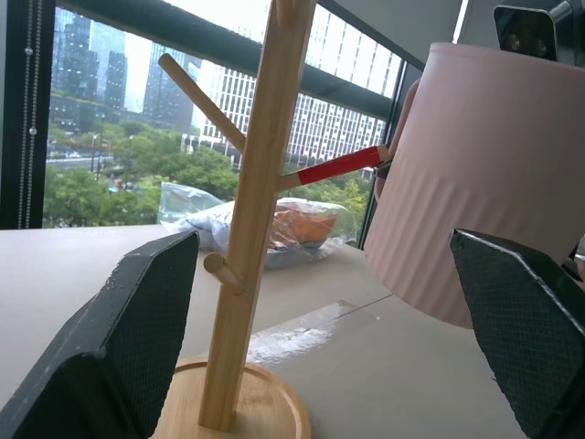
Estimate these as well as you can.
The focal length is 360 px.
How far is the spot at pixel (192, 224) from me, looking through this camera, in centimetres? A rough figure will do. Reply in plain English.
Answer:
From the lens, the spot at pixel (192, 224) is about 57 cm away.
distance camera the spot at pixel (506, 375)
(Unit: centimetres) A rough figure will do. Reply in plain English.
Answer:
From the viewpoint of this photo, the spot at pixel (506, 375) is 7 cm away.
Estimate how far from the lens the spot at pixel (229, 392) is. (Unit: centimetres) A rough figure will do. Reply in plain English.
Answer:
Relative to the camera, the spot at pixel (229, 392) sits at a depth of 22 cm.
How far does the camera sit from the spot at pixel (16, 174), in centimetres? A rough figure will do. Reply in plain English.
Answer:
The photo places the spot at pixel (16, 174) at a depth of 62 cm.
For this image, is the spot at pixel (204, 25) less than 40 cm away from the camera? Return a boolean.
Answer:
False
